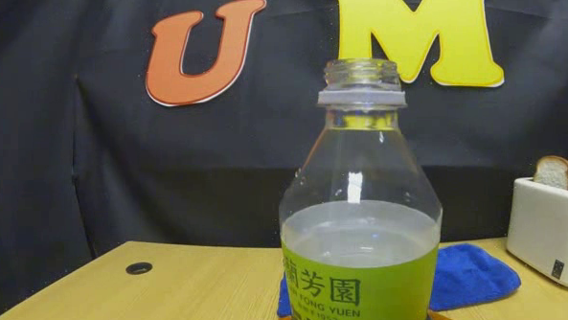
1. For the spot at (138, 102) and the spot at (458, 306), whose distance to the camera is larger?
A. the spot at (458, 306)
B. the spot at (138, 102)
B.
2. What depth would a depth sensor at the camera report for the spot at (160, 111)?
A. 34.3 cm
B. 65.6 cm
B.
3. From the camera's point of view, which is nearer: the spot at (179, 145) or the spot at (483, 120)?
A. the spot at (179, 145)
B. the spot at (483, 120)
B.
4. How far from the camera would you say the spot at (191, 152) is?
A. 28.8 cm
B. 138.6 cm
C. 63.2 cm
C.
